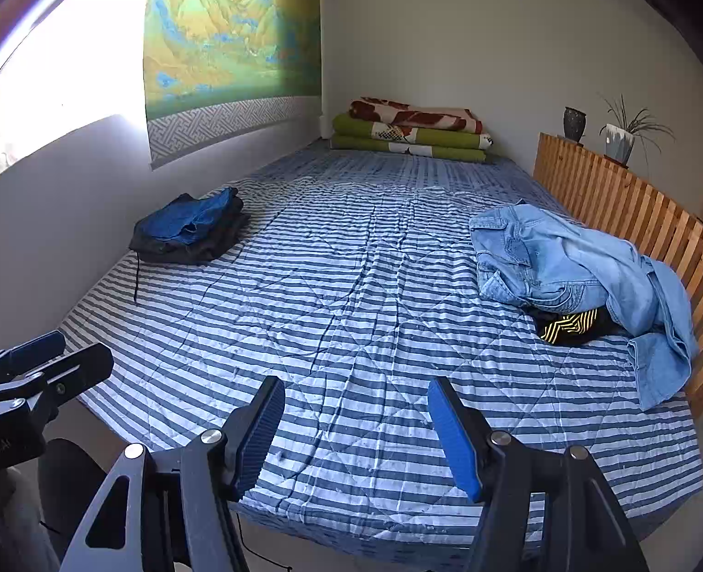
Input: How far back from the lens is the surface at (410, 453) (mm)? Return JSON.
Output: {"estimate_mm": 252}
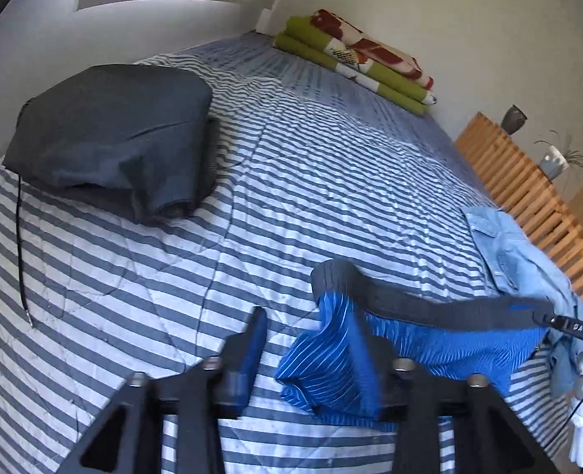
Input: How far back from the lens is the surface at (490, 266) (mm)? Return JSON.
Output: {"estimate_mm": 405}
